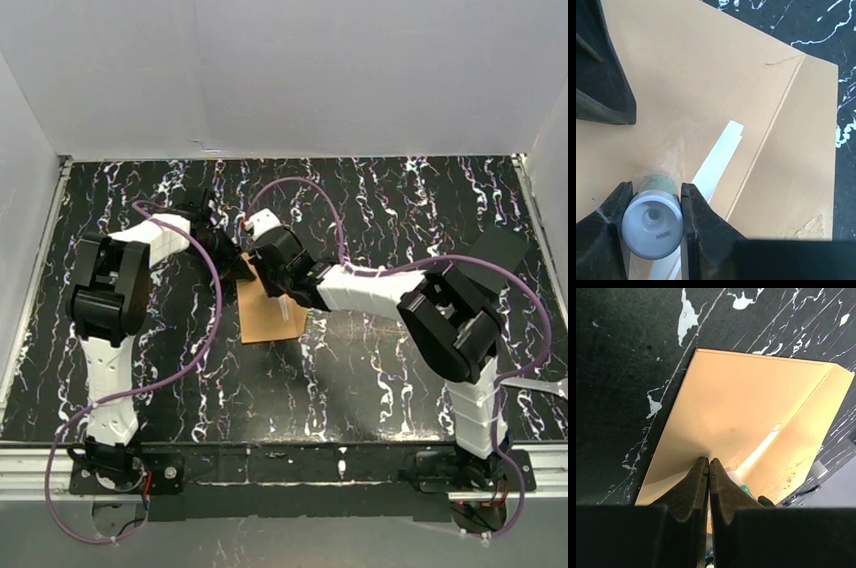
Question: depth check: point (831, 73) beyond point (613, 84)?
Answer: yep

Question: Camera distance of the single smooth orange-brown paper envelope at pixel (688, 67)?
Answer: 18.0 centimeters

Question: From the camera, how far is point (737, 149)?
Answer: 18.3 centimeters

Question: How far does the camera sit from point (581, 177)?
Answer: 17.0 centimeters

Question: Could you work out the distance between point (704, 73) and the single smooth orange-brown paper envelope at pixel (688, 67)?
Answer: 0.9 centimeters

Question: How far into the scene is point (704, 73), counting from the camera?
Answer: 18.1 centimeters

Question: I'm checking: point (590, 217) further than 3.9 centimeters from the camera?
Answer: yep

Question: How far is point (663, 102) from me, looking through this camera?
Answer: 17.7 centimeters

